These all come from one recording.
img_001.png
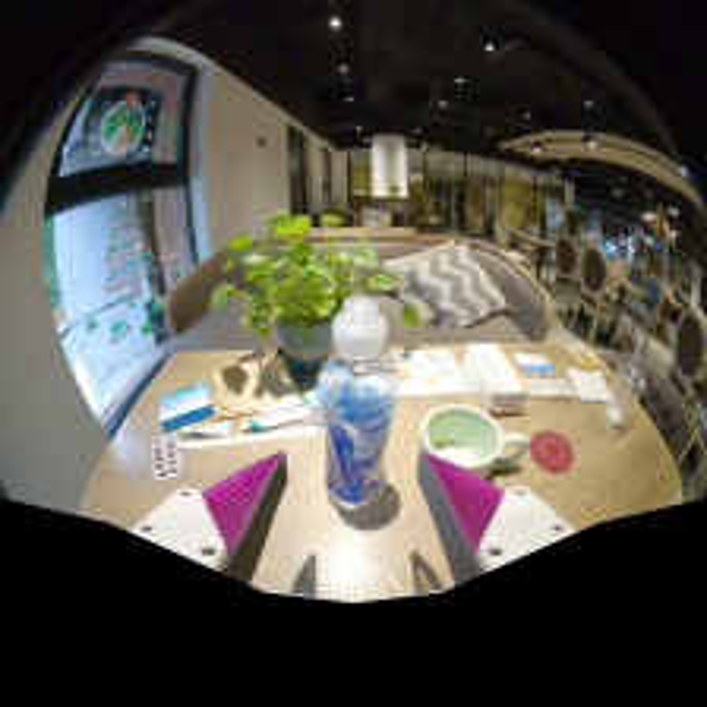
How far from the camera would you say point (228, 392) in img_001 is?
Roughly 442 mm.
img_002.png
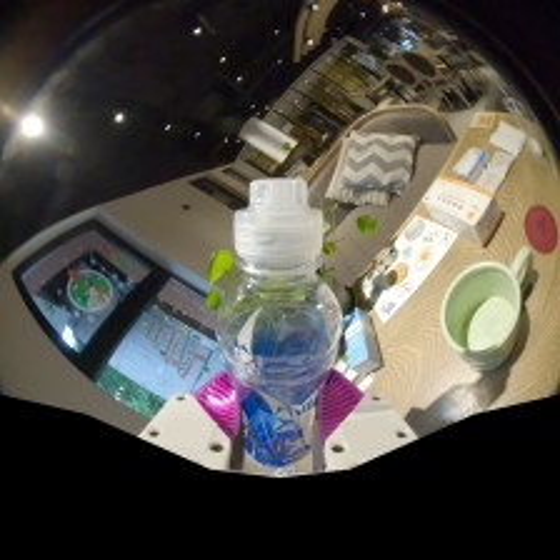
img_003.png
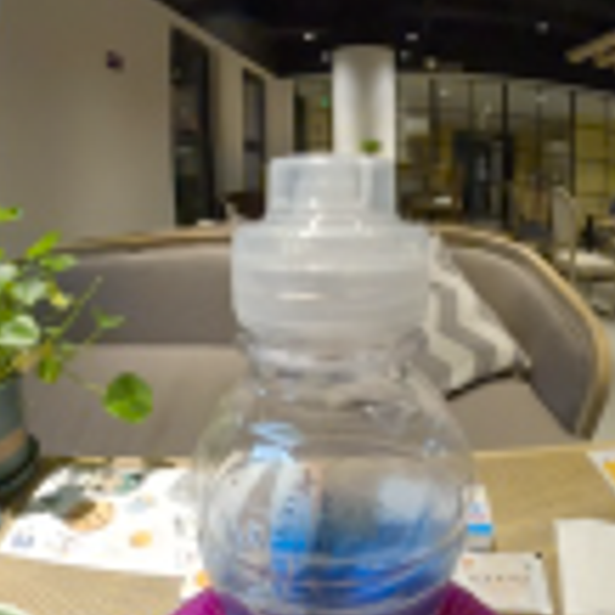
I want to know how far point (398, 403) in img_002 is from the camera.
Roughly 229 mm.
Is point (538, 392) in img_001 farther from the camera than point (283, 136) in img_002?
No.
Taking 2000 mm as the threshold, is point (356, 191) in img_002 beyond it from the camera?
No.
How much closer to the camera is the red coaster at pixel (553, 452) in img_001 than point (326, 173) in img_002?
907 mm.
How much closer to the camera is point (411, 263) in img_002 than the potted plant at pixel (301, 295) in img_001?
68 mm.
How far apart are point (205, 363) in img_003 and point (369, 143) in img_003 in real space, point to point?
Roughly 3973 mm.
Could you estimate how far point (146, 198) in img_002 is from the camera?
Roughly 2044 mm.
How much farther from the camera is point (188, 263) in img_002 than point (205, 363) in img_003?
477 mm.
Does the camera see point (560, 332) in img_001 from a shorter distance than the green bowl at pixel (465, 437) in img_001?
No.
